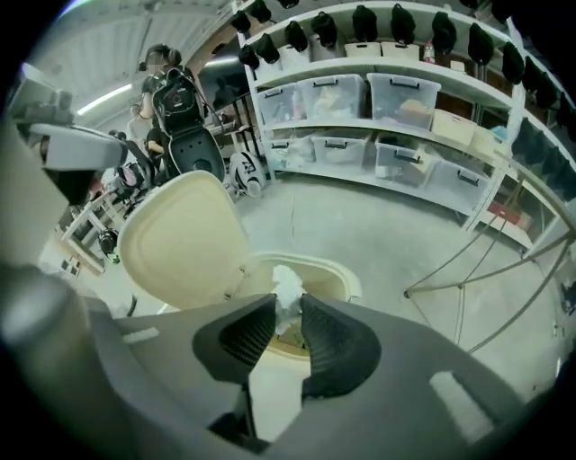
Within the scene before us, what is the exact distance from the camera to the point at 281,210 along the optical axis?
111.8 centimetres

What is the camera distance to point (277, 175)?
1.649 metres

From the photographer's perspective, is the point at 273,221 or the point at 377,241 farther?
the point at 273,221

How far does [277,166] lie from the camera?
51.47 inches

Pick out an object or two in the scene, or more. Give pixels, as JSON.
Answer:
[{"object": "crumpled white tissue", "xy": [289, 289]}]

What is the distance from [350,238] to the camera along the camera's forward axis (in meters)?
0.816

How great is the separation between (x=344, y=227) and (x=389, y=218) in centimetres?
37.0

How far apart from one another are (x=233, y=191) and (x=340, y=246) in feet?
4.224

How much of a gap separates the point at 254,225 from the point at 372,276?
2.809 feet

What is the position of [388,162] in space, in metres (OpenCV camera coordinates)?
(0.677, -0.475, 0.758)

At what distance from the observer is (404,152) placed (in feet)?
2.073

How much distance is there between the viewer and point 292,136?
121.7cm

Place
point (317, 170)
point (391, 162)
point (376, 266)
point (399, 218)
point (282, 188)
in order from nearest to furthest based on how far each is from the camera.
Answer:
1. point (376, 266)
2. point (391, 162)
3. point (399, 218)
4. point (317, 170)
5. point (282, 188)

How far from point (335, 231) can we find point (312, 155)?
28.65 inches

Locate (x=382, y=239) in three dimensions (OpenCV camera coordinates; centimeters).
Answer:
(59.3, 5.2, 76.8)

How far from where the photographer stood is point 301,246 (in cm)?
83.4

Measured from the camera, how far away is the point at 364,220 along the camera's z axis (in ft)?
2.958

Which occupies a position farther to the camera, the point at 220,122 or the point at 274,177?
the point at 220,122
